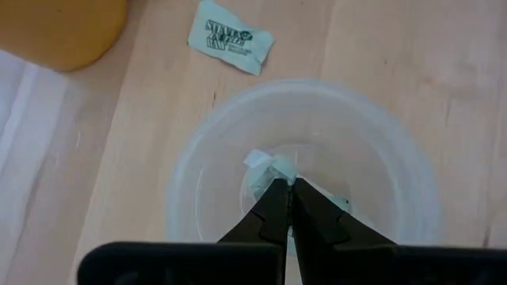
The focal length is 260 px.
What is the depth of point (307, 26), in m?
0.173
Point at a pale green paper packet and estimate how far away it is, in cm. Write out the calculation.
Pixel: (223, 38)
Edge pixels: (194, 21), (267, 52)
Size in the image = √((267 - 194)² + (52 - 21)²) = 79 px
True size ≈ 5.5 cm
Depth = focal length · true size / size in the image = 260 · 5.5 / 79 = 18.1 cm
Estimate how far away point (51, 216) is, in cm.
18.0
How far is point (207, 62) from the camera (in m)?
0.180
